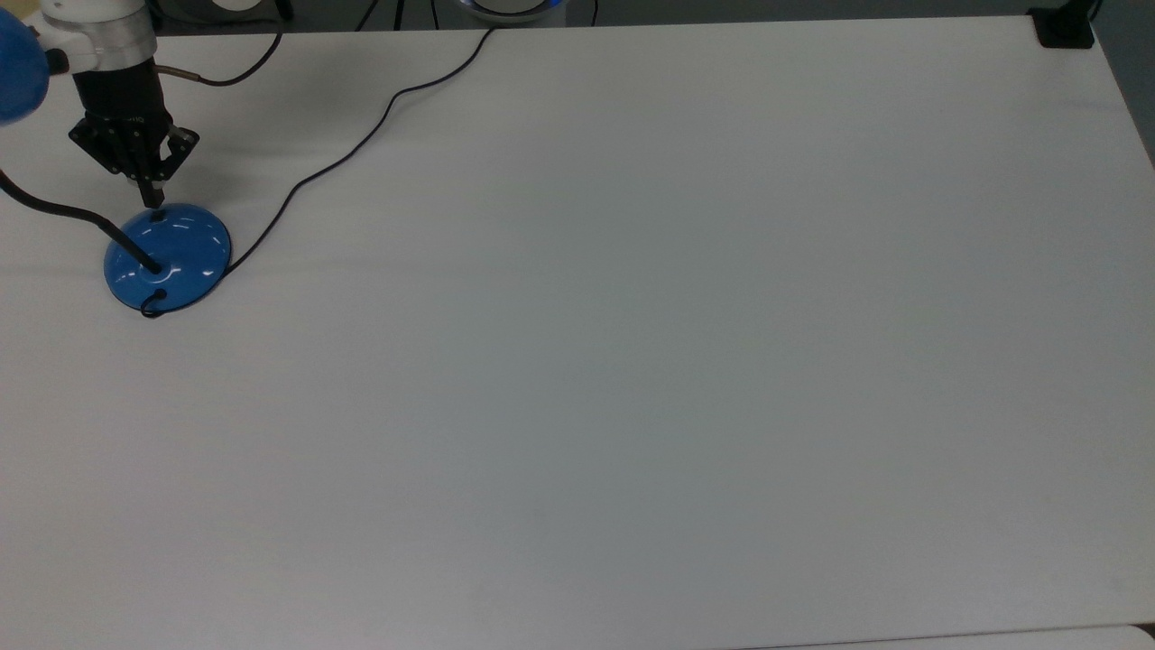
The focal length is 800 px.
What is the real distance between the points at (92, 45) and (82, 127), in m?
0.139
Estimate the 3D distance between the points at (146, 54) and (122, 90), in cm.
4.2
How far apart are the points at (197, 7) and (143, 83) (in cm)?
13.1
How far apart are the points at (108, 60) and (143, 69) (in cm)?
4.1
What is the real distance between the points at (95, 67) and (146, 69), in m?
0.055
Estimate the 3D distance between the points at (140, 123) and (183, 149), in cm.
4.6
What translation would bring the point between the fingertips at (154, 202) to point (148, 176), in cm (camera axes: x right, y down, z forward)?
1.5, -2.2, -4.1
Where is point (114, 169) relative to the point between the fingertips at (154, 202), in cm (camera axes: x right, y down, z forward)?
-1.9, -2.8, -4.6
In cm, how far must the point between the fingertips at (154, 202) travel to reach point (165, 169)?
6.7
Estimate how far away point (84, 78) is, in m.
0.754
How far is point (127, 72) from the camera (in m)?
0.770
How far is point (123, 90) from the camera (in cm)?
76.7
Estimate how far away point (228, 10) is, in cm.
69.8
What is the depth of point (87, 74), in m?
0.758
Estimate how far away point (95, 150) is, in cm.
84.1
